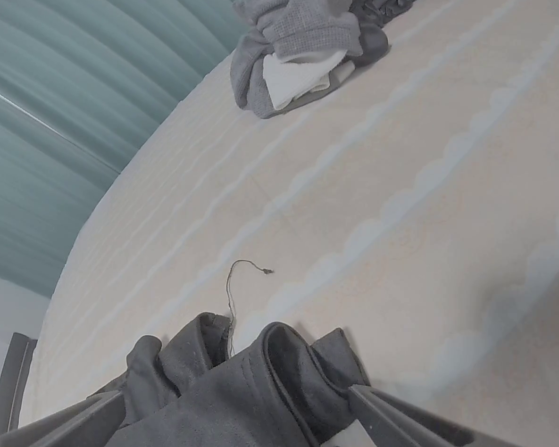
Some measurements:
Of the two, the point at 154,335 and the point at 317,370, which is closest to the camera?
the point at 317,370
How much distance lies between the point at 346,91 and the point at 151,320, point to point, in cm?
about 30.3 centimetres
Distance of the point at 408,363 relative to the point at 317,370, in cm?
about 4.0 centimetres
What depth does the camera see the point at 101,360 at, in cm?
about 22.9 centimetres
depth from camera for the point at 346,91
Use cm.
about 23.8 centimetres
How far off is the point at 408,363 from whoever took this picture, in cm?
about 9.1 centimetres
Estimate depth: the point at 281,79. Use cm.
about 26.2 centimetres
